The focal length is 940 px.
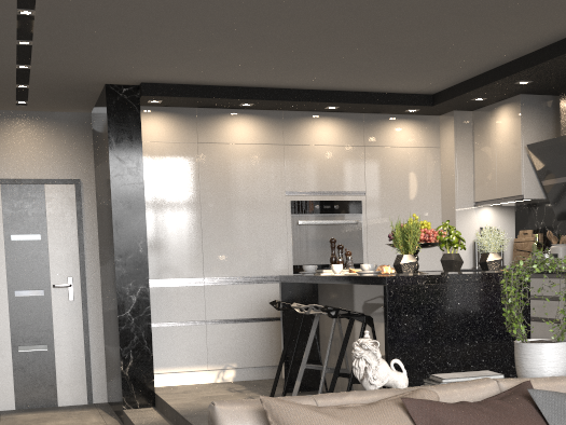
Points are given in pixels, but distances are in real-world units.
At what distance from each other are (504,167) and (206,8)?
3.39 metres

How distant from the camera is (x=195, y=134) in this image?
813cm

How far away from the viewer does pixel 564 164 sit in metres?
7.20

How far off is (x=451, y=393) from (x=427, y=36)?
140 inches

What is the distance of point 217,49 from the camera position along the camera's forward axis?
6.48 m

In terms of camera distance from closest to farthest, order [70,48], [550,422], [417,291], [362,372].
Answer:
[550,422], [362,372], [417,291], [70,48]

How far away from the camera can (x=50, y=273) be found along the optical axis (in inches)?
345

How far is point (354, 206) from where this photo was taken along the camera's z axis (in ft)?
27.8

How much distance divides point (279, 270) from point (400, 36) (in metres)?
2.75

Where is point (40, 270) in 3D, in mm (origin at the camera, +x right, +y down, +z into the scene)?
(-2165, 537, 8751)

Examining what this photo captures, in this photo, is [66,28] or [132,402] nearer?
[66,28]

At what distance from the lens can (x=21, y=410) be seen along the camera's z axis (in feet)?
28.0

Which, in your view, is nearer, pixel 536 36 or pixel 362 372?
pixel 362 372

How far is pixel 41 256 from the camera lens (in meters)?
8.76

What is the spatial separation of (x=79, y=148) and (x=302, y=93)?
7.45 feet

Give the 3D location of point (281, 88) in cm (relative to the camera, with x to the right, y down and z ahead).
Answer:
(0, -98, 788)

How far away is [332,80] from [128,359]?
8.89 ft

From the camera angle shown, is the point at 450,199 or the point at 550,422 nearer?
the point at 550,422

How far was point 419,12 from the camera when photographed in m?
5.59

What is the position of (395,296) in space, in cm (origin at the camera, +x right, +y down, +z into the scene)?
(61, 45, 515)

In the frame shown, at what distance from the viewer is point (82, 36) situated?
241 inches

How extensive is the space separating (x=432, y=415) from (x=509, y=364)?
8.93 ft

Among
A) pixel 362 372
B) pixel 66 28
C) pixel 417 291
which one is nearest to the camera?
pixel 362 372
